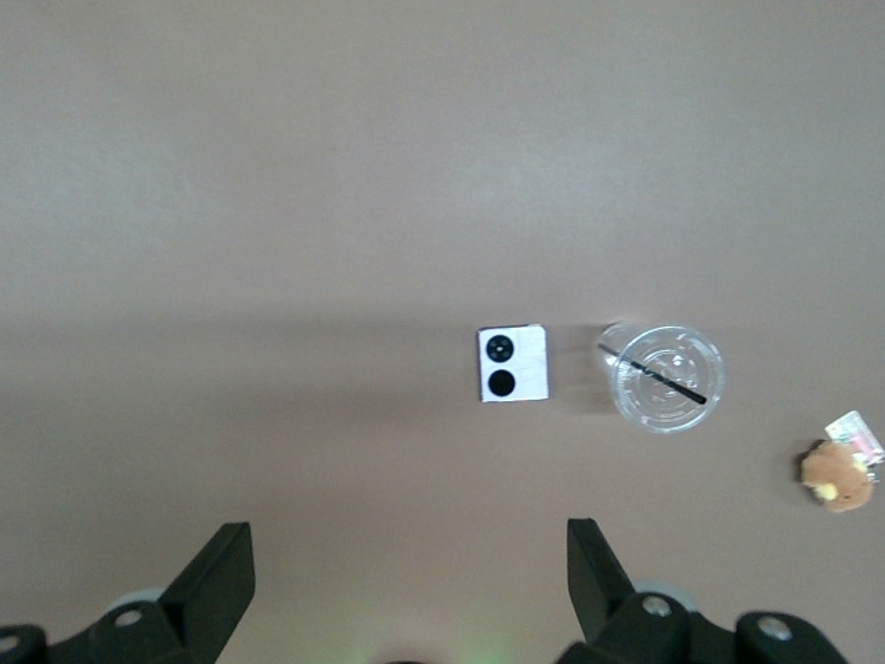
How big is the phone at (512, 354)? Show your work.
True span ≈ 8.4 cm
Edges: (511, 326), (515, 400)
Span in pixels = √((515 - 511)² + (400 - 326)²) = 74 px
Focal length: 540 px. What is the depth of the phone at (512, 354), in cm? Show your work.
Distance = focal length · true span / span in pixels = 540 · 8.4 / 74 = 61.3 cm
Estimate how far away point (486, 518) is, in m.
0.647
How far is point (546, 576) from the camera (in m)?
0.657
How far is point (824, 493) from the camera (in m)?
0.596
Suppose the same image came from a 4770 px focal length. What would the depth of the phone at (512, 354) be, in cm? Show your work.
Distance = focal length · true span / span in pixels = 4770 · 8.4 / 74 = 541.5 cm
